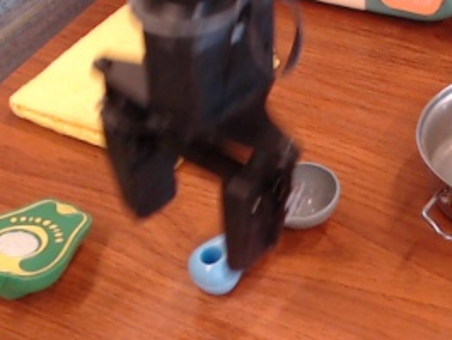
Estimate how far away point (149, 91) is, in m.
0.394
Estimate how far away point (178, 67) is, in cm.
37.5
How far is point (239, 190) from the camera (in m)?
0.389
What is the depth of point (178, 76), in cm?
37.8
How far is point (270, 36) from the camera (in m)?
0.398
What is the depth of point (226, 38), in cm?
37.5
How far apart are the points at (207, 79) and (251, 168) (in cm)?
3.8
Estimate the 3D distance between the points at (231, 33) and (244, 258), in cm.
9.0
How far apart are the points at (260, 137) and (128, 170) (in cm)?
7.3
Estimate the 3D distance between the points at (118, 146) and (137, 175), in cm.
1.7
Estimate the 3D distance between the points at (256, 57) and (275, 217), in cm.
6.7
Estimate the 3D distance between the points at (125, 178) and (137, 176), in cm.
0.5
